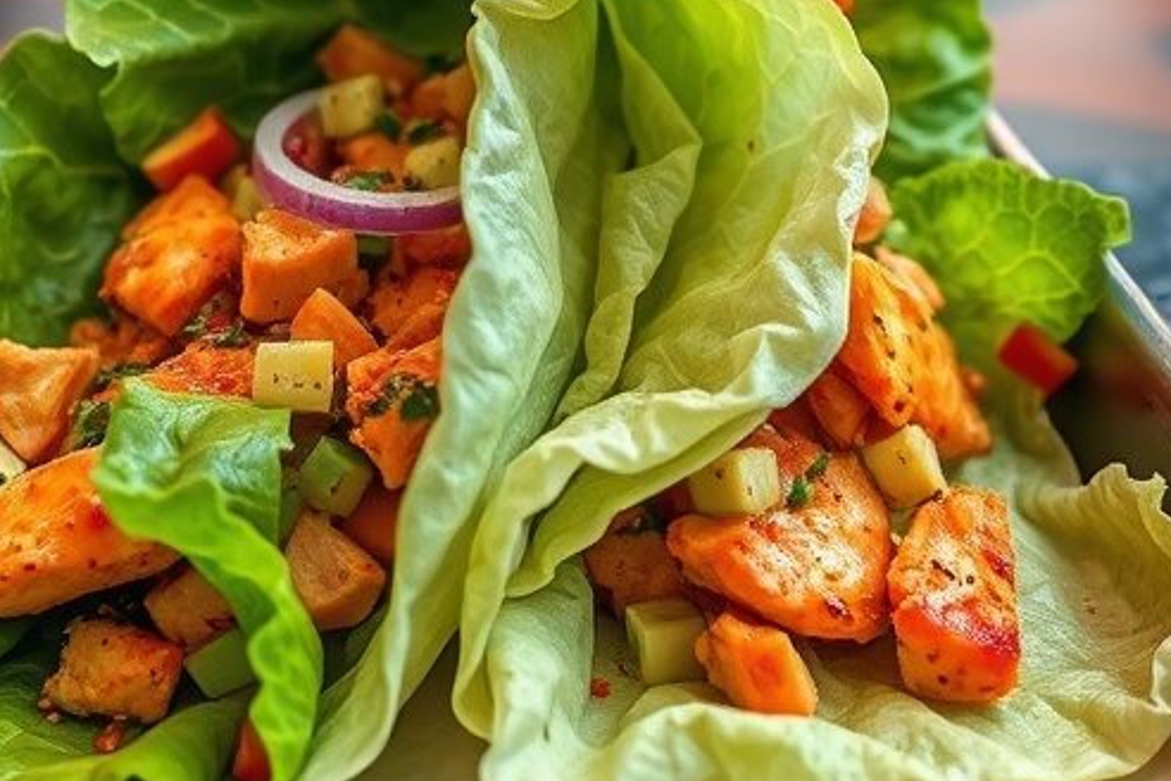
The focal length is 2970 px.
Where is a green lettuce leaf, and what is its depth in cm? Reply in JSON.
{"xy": [698, 270], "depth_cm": 51.8}
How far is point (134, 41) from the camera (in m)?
0.590
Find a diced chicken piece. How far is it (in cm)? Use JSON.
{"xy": [29, 548], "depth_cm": 48.0}
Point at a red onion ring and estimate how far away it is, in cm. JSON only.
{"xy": [336, 196], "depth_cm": 53.7}
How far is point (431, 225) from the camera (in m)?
0.533
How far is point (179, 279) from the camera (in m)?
0.544
